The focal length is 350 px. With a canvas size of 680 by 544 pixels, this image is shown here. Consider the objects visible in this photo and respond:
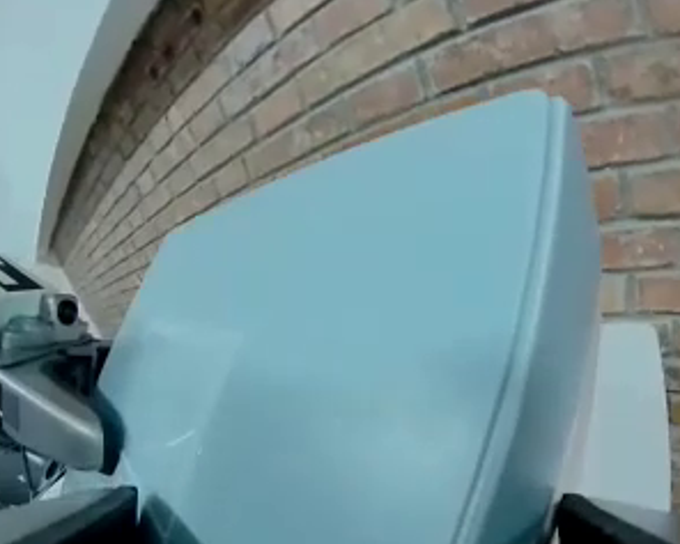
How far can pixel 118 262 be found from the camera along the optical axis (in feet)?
4.217

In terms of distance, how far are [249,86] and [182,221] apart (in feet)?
1.399

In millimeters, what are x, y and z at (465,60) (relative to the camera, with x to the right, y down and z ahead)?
(135, -237, 353)

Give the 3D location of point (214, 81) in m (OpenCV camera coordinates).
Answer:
(-0.219, -0.343, 0.578)

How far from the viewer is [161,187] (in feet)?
2.716

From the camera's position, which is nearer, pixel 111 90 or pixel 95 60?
pixel 95 60

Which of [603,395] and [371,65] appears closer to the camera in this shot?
[603,395]

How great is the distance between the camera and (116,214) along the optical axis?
1086 millimetres

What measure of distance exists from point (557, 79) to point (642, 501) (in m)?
0.383

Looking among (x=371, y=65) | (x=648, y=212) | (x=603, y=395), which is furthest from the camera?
(x=371, y=65)

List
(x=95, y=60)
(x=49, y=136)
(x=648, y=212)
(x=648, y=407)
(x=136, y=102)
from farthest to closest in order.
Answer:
(x=49, y=136)
(x=136, y=102)
(x=95, y=60)
(x=648, y=212)
(x=648, y=407)

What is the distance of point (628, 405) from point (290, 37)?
0.596 m

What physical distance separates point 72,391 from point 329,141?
0.453 metres

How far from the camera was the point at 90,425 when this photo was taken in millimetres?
118

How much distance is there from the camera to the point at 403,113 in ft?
1.384

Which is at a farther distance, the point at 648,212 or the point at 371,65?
the point at 371,65

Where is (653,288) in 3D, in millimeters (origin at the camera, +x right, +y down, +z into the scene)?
(355, 5, 317)

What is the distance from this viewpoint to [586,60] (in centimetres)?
28.2

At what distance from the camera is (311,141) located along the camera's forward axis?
0.520 m

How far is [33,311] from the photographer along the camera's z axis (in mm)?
182

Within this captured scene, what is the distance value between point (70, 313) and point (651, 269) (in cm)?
54.3

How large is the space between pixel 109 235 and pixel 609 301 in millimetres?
1493

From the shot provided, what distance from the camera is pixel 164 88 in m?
0.662
